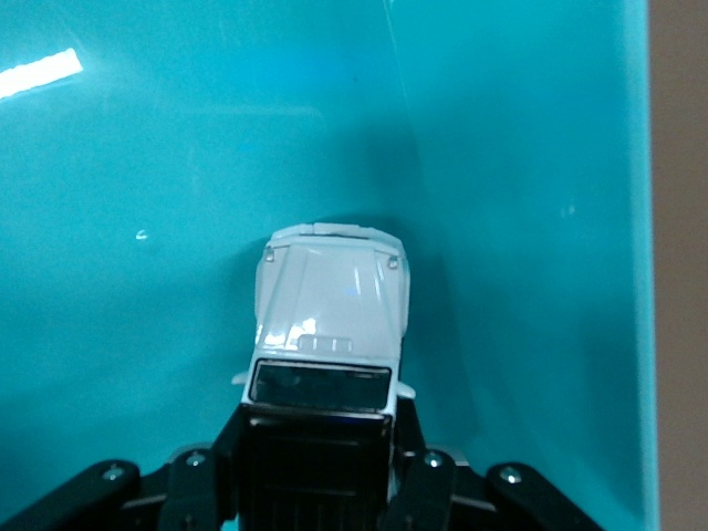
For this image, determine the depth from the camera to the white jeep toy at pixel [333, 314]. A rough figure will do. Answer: 128 millimetres.
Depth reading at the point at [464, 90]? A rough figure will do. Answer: 132 millimetres.
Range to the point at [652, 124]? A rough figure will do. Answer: 191 millimetres.
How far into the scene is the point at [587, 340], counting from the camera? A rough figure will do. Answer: 116 millimetres.
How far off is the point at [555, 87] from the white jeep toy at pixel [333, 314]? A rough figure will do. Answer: 82 millimetres.
